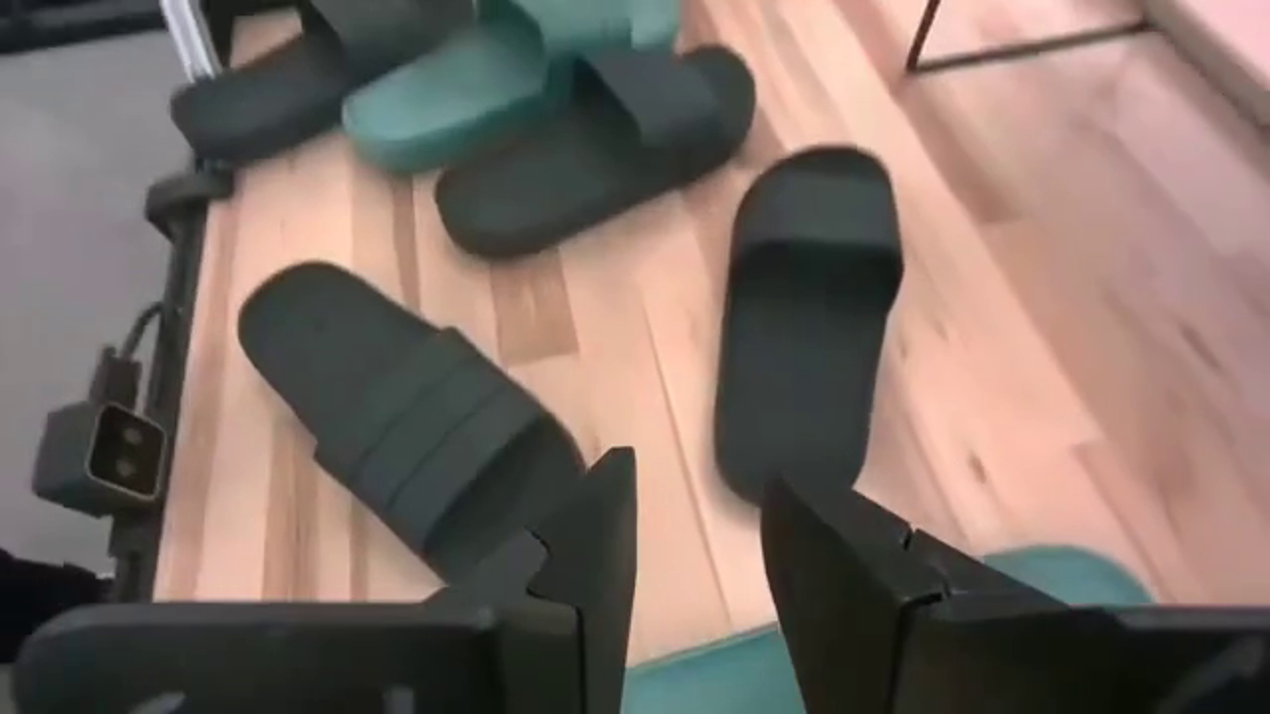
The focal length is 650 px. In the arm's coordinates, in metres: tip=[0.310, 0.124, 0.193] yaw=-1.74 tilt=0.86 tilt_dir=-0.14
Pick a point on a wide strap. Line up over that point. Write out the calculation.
Wide strap: pixel (663, 96)
Where the gripper would land: (675, 619)
Gap right in the image ~ -0.001 m
Gap up in the image ~ 0.300 m
Image right, in the arm's axes = (cos(yaw), sin(yaw)) = (cos(-1.74), sin(-1.74)) = (-0.168, -0.986)
Image up, in the arm's axes = (-sin(yaw), cos(yaw)) = (0.986, -0.168)
Move = gap right * image right + gap up * image up = -0.001 * (-0.168, -0.986) + 0.300 * (0.986, -0.168) = (0.296, -0.049) m
New position = tip + move = (0.310, 0.124) + (0.296, -0.049) = (0.606, 0.075) m
Distance to move = sqrt(0.296**2 + (-0.049)**2) = 0.300 m
Lined up before moving (within 0.02 m)? 0.300 >= 0.02, so no
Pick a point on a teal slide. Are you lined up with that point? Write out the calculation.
Teal slide: pixel (451, 102)
Where the gripper would land: (675, 619)
Gap right in the image ~ -0.148 m
Gap up in the image ~ 0.335 m
Image right, in the arm's axes = (cos(yaw), sin(yaw)) = (cos(-1.74), sin(-1.74)) = (-0.168, -0.986)
Image up, in the arm's axes = (-sin(yaw), cos(yaw)) = (0.986, -0.168)
Move = gap right * image right + gap up * image up = -0.148 * (-0.168, -0.986) + 0.335 * (0.986, -0.168) = (0.355, 0.090) m
New position = tip + move = (0.310, 0.124) + (0.355, 0.090) = (0.665, 0.214) m
Distance to move = sqrt(0.355**2 + 0.090**2) = 0.366 m
Lined up (within 0.02 m)? 0.366 >= 0.02, so no
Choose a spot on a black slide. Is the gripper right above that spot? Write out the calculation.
Black slide: pixel (818, 260)
Where the gripper would land: (675, 619)
Gap right in the image ~ 0.077 m
Gap up in the image ~ 0.168 m
Image right, in the arm's axes = (cos(yaw), sin(yaw)) = (cos(-1.74), sin(-1.74)) = (-0.168, -0.986)
Image up, in the arm's axes = (-sin(yaw), cos(yaw)) = (0.986, -0.168)
Move = gap right * image right + gap up * image up = 0.077 * (-0.168, -0.986) + 0.168 * (0.986, -0.168) = (0.153, -0.104) m
New position = tip + move = (0.310, 0.124) + (0.153, -0.104) = (0.463, 0.020) m
Distance to move = sqrt(0.153**2 + (-0.104)**2) = 0.185 m
Lined up (within 0.02 m)? 0.185 >= 0.02, so no
